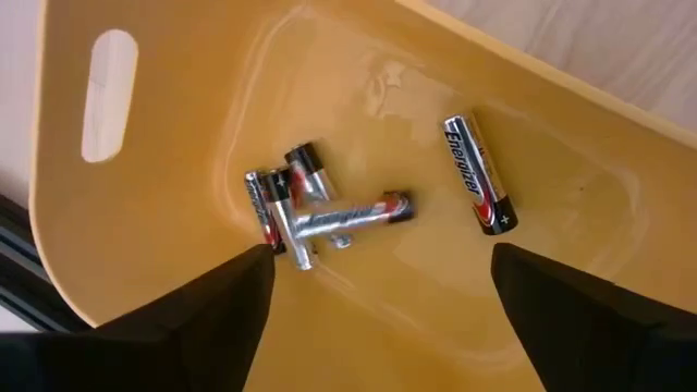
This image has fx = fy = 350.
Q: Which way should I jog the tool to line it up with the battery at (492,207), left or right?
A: right
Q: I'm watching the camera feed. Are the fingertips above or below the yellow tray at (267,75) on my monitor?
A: below
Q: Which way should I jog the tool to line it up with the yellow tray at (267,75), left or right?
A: left
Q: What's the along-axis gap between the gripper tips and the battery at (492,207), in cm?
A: 3.5
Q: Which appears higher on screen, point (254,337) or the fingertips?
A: the fingertips
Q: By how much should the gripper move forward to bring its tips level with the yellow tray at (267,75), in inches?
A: 2.8
